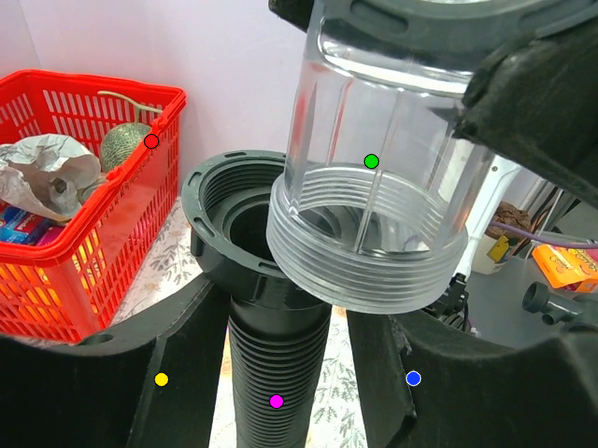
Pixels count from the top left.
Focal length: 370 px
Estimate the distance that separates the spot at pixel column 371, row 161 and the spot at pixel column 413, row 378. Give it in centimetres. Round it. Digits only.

4

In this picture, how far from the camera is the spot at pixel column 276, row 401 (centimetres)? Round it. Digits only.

15

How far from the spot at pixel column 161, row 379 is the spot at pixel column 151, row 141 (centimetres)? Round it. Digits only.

54

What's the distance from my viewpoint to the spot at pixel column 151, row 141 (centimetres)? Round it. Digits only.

56

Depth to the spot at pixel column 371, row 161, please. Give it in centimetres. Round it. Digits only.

8

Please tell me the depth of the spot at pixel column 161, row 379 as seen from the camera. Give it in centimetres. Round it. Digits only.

7

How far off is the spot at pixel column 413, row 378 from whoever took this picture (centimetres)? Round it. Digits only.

7

